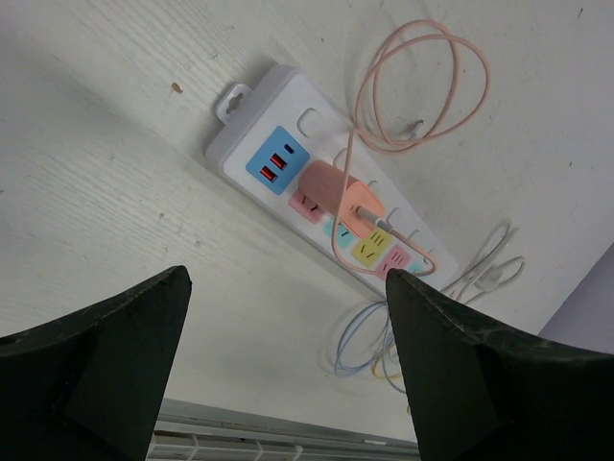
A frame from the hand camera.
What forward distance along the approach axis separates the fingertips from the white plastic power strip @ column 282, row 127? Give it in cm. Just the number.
11.2
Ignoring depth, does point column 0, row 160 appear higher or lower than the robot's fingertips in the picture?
higher
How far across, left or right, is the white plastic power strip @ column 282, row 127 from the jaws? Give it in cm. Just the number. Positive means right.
-0.6
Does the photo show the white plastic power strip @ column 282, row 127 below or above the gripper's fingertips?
above
